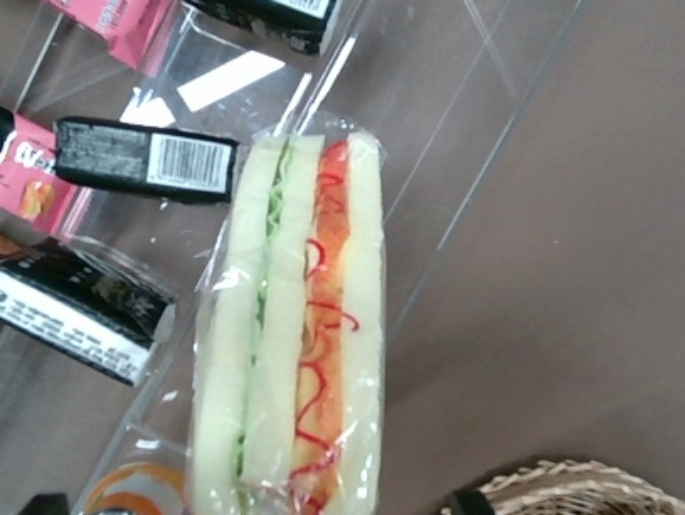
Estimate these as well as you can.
How far does pixel 381,135 sit from pixel 170,265 in centimetres? Just the number. 15.5
How far back from the lens is pixel 170,265 in centimetres? Just the number. 40.6
In this picture, how far from the camera is pixel 300,21 in centimetres? Just the number. 26.1
Can you tell how far pixel 98,214 is from the camera in centimetres? Just the number. 39.9
Find the depth of pixel 456,323. Give it in centimetres. Just the number. 42.0
How far into the scene is pixel 123,160, counting from the camera in centimetres? Just the number. 25.8
Find the distance between pixel 542,86 and the camera. Give it in centimetres. Just the number. 40.7
Estimate how far from the lens pixel 381,135 is. Give it in centimetres. Just the number. 40.5
